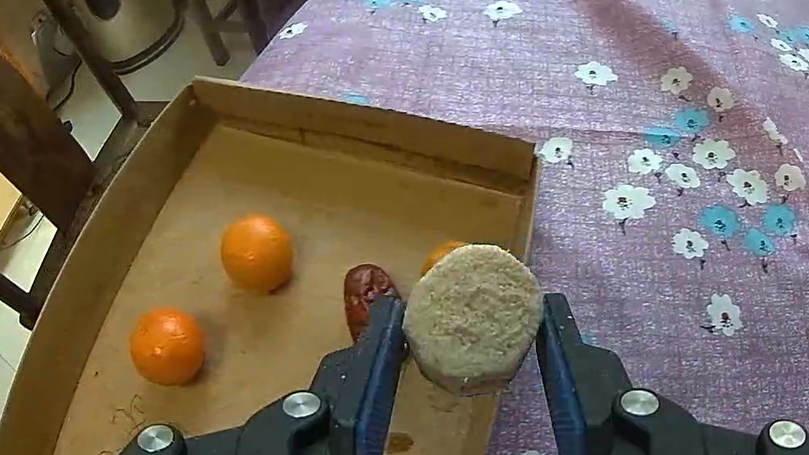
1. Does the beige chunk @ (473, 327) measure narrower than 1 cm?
no
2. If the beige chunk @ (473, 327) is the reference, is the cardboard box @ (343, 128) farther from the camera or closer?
farther
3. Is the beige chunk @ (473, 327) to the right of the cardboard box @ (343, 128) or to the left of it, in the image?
right
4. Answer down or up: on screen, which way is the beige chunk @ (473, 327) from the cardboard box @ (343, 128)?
down
